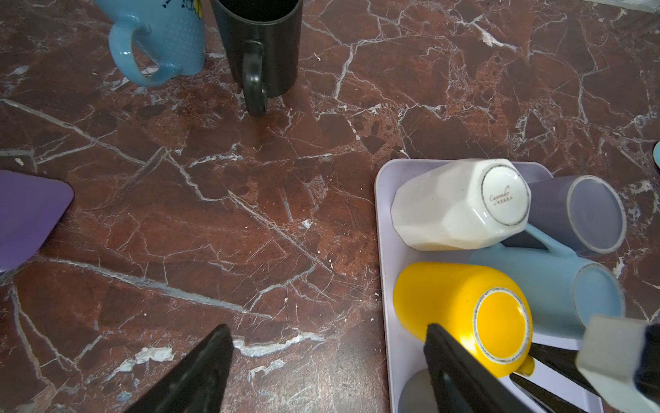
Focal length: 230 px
Q: Which side of the frame, left or right, would you cut away to lose the white mug seen at [461, 207] while keeping the pale blue mug seen at [163, 26]?
A: right
Q: Tracing a straight line with your finger from the white mug seen at [461, 207] toward the black mug seen at [257, 24], do you move right or left?
A: left
Q: If you pan a magnifier downward starting at the photo's top edge, which of the white mug seen at [461, 207] or the black mug seen at [257, 24] does it pass over first?
A: the black mug
